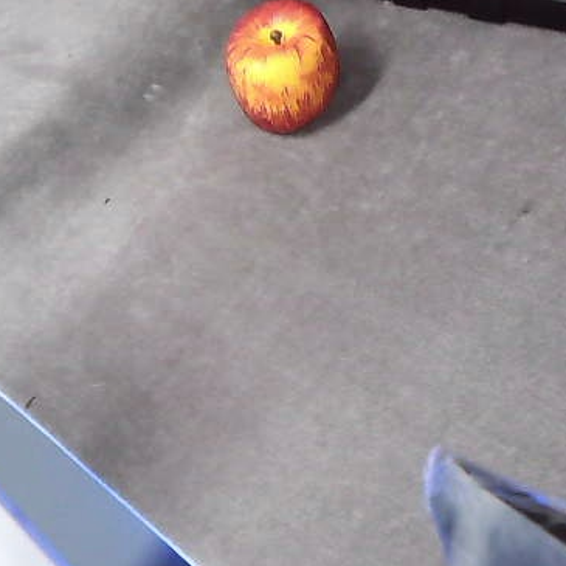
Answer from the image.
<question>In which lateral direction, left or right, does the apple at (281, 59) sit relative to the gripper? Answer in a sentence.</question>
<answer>In this image, the apple at (281, 59) sits on the gripper's right.</answer>
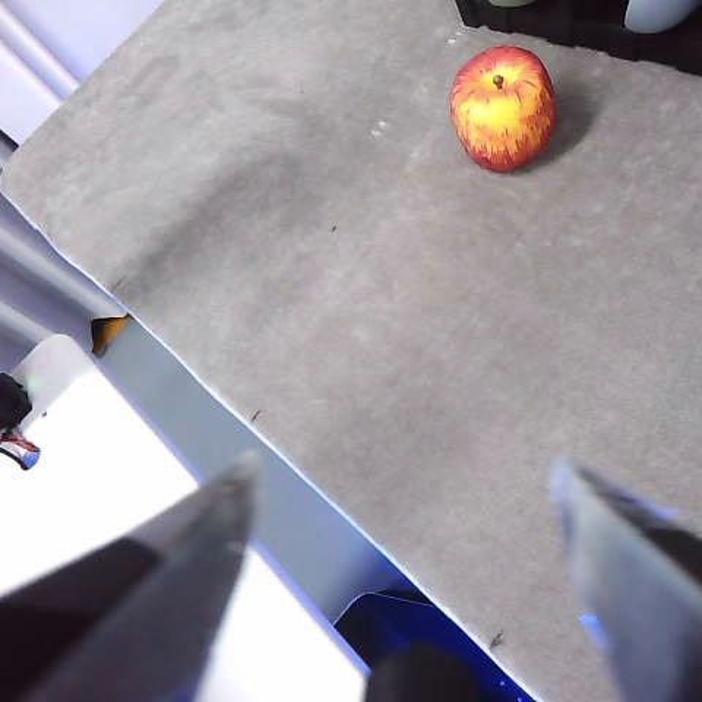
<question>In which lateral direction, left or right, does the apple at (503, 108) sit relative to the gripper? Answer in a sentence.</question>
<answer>In this image, the apple at (503, 108) sits on the gripper's right.</answer>
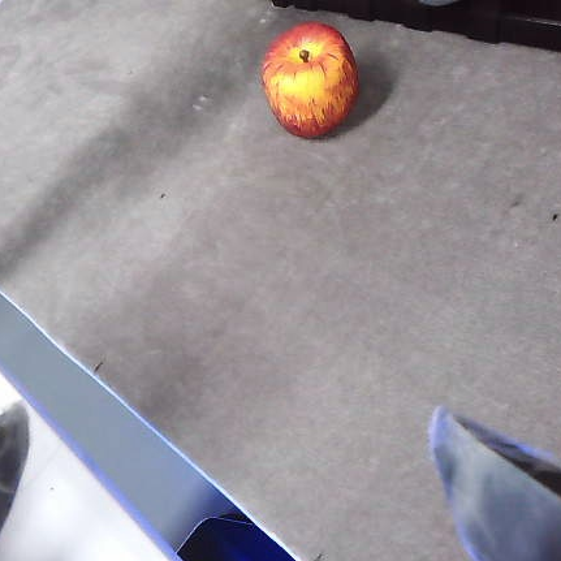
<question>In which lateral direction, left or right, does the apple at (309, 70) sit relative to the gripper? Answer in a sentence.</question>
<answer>In this image, the apple at (309, 70) sits on the gripper's right.</answer>
